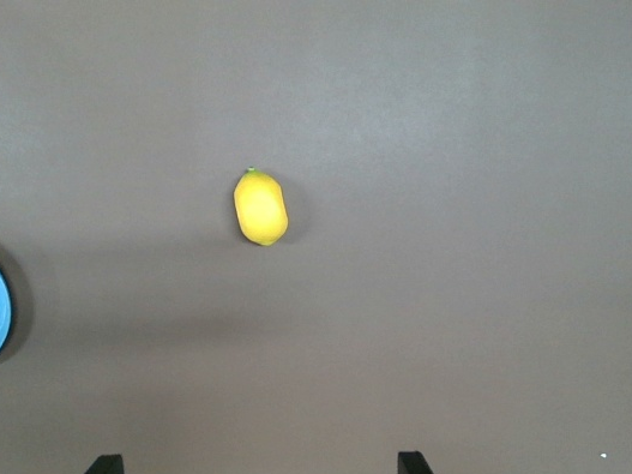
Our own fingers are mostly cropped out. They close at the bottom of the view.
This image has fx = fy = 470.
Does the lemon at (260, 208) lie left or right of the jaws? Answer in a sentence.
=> To grasp the lemon at (260, 208), the jaws have to slide left.
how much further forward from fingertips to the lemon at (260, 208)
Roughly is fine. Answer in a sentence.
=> Measured along the approach axis, the fingertips are short of the lemon at (260, 208) by 38 cm.
